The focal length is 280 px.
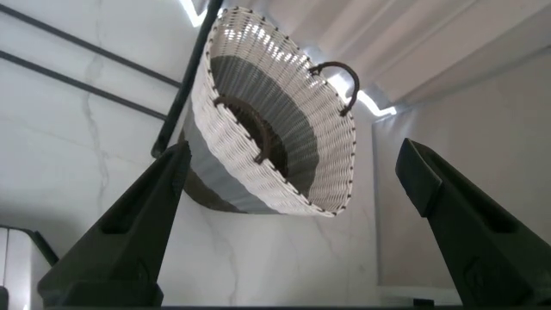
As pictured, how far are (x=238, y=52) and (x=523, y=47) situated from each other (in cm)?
104.9

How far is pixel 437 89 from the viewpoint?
1.254 metres

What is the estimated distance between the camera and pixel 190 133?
683mm

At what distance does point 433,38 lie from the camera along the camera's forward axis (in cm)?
108.3

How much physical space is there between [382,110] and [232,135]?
1.156 metres

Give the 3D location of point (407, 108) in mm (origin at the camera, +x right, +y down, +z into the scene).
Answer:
(648, -225, 1355)

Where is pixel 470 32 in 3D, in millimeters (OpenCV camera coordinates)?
(729, -454, 1028)

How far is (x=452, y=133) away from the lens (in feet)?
3.693

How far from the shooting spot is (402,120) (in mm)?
1345

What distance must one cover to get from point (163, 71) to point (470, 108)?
1.186 m

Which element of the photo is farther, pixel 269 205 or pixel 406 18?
pixel 406 18

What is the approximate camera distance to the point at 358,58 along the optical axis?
125.2cm

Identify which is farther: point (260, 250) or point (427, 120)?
point (427, 120)

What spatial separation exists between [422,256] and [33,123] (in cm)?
132.7

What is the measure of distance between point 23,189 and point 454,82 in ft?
5.099

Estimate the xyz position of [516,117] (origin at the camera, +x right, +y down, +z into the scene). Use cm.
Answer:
(84.8, -12.8, 96.7)

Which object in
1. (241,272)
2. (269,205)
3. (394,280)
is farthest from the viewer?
(394,280)

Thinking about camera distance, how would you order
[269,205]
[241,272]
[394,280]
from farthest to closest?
[394,280] > [241,272] > [269,205]

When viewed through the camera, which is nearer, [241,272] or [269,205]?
[269,205]

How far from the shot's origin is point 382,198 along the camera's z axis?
1.260 m

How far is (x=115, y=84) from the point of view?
87.6 centimetres

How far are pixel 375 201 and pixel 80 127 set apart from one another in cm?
116.7

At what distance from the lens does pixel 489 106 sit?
1.052 m
